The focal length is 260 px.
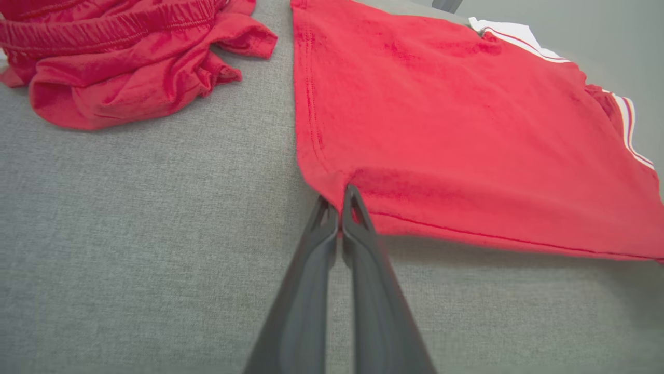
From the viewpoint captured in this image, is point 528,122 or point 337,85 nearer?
point 337,85

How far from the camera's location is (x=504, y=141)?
24.6 centimetres

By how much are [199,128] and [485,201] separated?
0.225 metres

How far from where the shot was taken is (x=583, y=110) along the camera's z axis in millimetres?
299

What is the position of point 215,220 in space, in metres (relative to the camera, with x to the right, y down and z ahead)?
(-0.077, 0.028, 0.168)

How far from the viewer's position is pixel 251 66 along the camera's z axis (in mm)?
227

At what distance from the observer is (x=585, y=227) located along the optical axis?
0.209m

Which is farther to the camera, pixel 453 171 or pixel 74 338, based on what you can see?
pixel 453 171

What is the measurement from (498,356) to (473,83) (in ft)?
0.830

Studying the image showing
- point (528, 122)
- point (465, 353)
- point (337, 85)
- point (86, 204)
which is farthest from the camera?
point (528, 122)

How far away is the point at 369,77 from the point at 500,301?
0.219 m

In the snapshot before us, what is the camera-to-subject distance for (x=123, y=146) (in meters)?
0.174

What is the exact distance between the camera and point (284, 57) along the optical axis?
24.1cm

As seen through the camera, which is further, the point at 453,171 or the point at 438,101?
the point at 438,101

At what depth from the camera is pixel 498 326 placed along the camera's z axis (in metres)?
0.186

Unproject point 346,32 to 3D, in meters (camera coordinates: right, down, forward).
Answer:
(0.015, -0.153, 0.266)

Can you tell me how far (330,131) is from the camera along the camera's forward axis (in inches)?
8.10

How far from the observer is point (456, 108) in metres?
0.250

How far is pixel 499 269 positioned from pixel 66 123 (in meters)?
0.335

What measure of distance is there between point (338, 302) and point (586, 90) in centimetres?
41.9

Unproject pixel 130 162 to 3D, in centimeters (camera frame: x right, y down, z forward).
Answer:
(-13.8, -1.1, 17.1)

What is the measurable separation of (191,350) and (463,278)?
7.45 inches

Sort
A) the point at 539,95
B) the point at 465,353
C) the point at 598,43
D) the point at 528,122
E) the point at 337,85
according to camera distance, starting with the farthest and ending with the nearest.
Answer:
the point at 598,43, the point at 539,95, the point at 528,122, the point at 337,85, the point at 465,353
